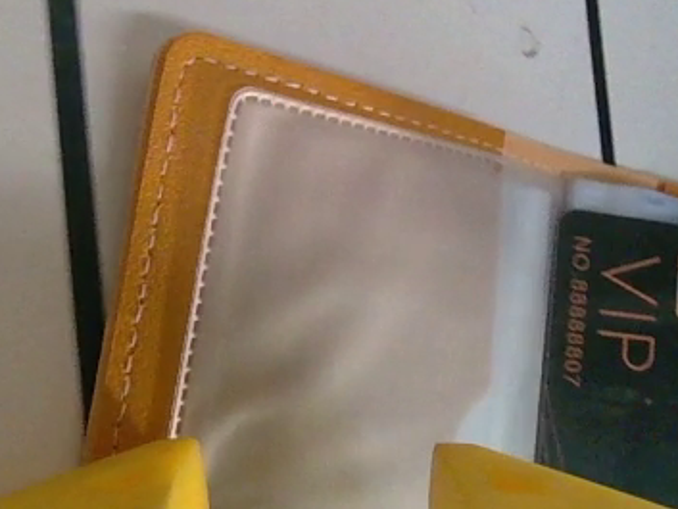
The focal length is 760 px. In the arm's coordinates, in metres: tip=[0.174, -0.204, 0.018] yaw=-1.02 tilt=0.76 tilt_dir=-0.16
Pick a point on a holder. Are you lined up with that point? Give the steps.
Holder: at (150, 294)
Spot straight below the gripper: (268, 459)
Error right in the picture ≈ -0.018 m
Error up in the picture ≈ 0.023 m
Picture right, in the arm's axes = (cos(yaw), sin(yaw)) = (cos(-1.02), sin(-1.02)) = (0.523, -0.852)
Picture up, in the arm's axes = (-sin(yaw), cos(yaw)) = (0.852, 0.523)
Move = error right * picture right + error up * picture up = -0.018 * (0.523, -0.852) + 0.023 * (0.852, 0.523) = (0.010, 0.027) m
New position = tip + move = (0.174, -0.204) + (0.010, 0.027) = (0.184, -0.177) m
Distance to move = sqrt(0.010^2 + 0.027^2) = 0.029 m
Lined up (within 0.02 m)? 0.029 >= 0.02, so no
